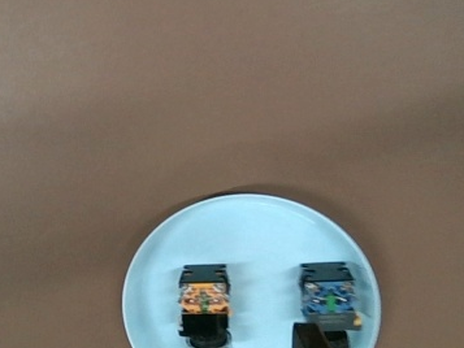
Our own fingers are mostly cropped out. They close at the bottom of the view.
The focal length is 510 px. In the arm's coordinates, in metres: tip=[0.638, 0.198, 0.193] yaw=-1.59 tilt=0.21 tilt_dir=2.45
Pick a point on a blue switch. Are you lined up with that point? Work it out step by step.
Blue switch: pixel (329, 296)
Going straight down, the gripper lands at: (199, 163)
Offset right in the picture ≈ 0.090 m
Offset up in the picture ≈ -0.084 m
Picture right, in the arm's axes = (cos(yaw), sin(yaw)) = (cos(-1.59), sin(-1.59)) = (-0.019, -1.000)
Picture up, in the arm's axes = (-sin(yaw), cos(yaw)) = (1.000, -0.019)
Move = offset right × picture right + offset up × picture up = 0.090 × (-0.019, -1.000) + (-0.084) × (1.000, -0.019) = (-0.086, -0.088) m
Target = tip + move = (0.638, 0.198) + (-0.086, -0.088) = (0.552, 0.110) m
Distance to move = √((-0.086)² + (-0.088)²) = 0.123 m
Lined up (within 0.02 m)? 0.123 ≥ 0.02, so no
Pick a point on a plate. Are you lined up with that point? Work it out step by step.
Plate: pixel (252, 236)
Going straight down, the gripper lands at: (199, 163)
Offset right in the picture ≈ 0.038 m
Offset up in the picture ≈ -0.053 m
Picture right, in the arm's axes = (cos(yaw), sin(yaw)) = (cos(-1.59), sin(-1.59)) = (-0.019, -1.000)
Picture up, in the arm's axes = (-sin(yaw), cos(yaw)) = (1.000, -0.019)
Move = offset right × picture right + offset up × picture up = 0.038 × (-0.019, -1.000) + (-0.053) × (1.000, -0.019) = (-0.054, -0.037) m
Target = tip + move = (0.638, 0.198) + (-0.054, -0.037) = (0.584, 0.161) m
Distance to move = √((-0.054)² + (-0.037)²) = 0.065 m
Lined up (within 0.02 m)? 0.065 ≥ 0.02, so no
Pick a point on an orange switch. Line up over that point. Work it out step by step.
Orange switch: pixel (204, 310)
Going straight down, the gripper lands at: (199, 163)
Offset right in the picture ≈ 0.005 m
Offset up in the picture ≈ -0.098 m
Picture right, in the arm's axes = (cos(yaw), sin(yaw)) = (cos(-1.59), sin(-1.59)) = (-0.019, -1.000)
Picture up, in the arm's axes = (-sin(yaw), cos(yaw)) = (1.000, -0.019)
Move = offset right × picture right + offset up × picture up = 0.005 × (-0.019, -1.000) + (-0.098) × (1.000, -0.019) = (-0.098, -0.003) m
Target = tip + move = (0.638, 0.198) + (-0.098, -0.003) = (0.540, 0.195) m
Distance to move = √((-0.098)² + (-0.003)²) = 0.098 m
Lined up before moving (within 0.02 m)? 0.098 ≥ 0.02, so no
